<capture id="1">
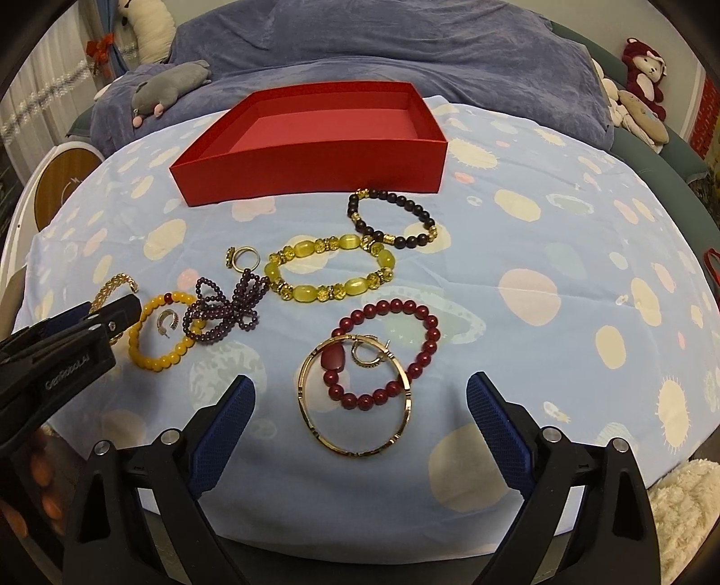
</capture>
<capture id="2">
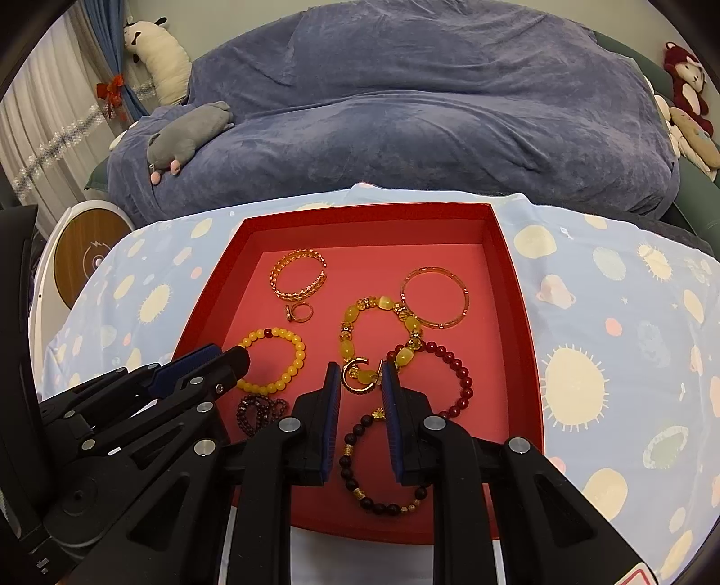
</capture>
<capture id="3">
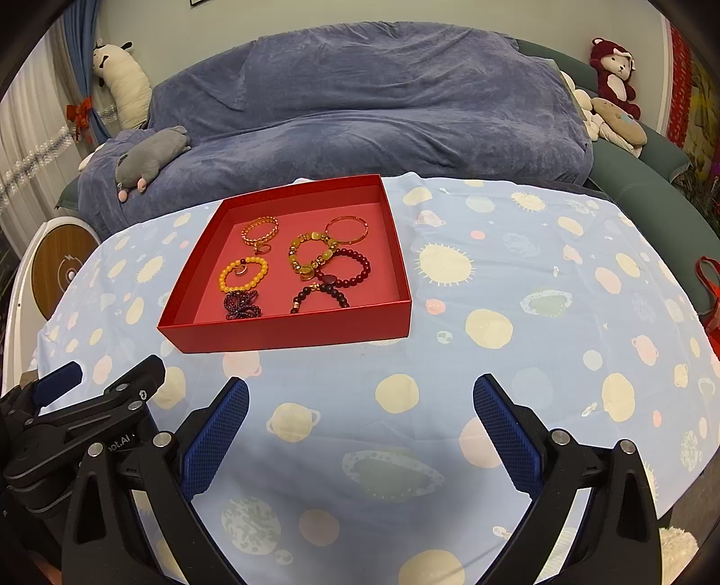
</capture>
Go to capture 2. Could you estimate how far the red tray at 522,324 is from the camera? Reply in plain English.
14.8 centimetres from the camera.
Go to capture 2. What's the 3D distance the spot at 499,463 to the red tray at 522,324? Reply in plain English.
The distance is about 10.8 centimetres.
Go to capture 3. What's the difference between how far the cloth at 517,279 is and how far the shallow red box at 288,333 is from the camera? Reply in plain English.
By about 4.8 centimetres.
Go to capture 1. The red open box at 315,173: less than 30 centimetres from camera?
Yep
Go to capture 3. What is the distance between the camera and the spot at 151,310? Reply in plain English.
About 30.4 centimetres.
